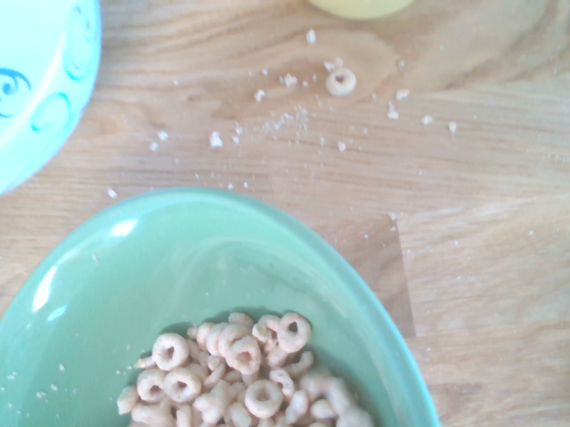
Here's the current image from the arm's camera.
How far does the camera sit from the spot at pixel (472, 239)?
21.7 cm

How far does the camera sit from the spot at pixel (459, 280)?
21.5 cm

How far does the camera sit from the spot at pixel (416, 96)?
22.4 cm

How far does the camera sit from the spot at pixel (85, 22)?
18.1 cm

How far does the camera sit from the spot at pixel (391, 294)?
21.4 cm

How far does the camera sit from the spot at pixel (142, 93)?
22.6 cm

